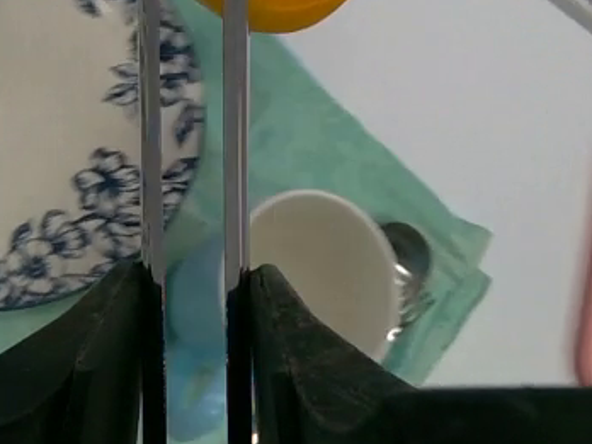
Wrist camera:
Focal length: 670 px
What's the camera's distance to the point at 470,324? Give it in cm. 43.6 cm.
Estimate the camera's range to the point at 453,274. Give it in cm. 42.1 cm.
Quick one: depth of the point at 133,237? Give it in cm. 32.3 cm.
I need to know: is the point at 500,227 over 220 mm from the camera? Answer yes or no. Yes.
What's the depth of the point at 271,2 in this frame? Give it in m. 0.143 m.
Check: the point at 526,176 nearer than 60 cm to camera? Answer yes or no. Yes.
